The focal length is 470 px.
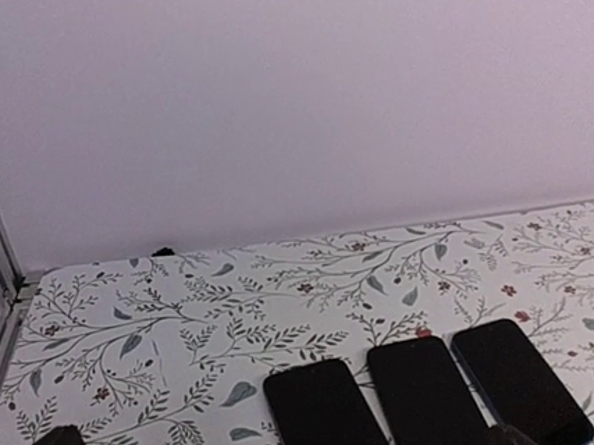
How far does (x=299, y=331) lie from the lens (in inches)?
16.64

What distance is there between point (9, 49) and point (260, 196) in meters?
0.318

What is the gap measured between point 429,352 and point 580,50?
43.4cm

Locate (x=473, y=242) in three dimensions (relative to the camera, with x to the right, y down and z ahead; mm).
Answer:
(208, 24, 534)

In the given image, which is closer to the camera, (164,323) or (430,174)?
(164,323)

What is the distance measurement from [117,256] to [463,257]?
1.317 feet

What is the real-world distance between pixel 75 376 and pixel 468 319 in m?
0.365

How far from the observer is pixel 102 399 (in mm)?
353

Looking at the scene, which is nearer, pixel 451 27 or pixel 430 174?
pixel 451 27

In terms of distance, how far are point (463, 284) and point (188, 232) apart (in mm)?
311

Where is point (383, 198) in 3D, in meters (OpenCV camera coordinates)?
(0.104, -0.029, 0.564)

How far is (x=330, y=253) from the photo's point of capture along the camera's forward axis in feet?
1.720

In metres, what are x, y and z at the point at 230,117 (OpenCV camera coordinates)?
(-0.069, -0.109, 0.480)

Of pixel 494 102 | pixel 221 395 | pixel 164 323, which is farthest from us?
pixel 494 102

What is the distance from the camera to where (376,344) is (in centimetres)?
40.7

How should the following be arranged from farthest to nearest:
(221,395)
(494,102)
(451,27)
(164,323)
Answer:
(494,102) > (451,27) > (164,323) > (221,395)

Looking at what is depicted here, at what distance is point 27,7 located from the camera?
376mm

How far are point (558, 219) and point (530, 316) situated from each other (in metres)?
0.213

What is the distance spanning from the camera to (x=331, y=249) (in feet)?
1.741

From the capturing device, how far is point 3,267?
19.41 inches

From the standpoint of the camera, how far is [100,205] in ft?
1.641

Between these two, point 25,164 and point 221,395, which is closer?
point 221,395

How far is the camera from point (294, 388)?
0.355 m
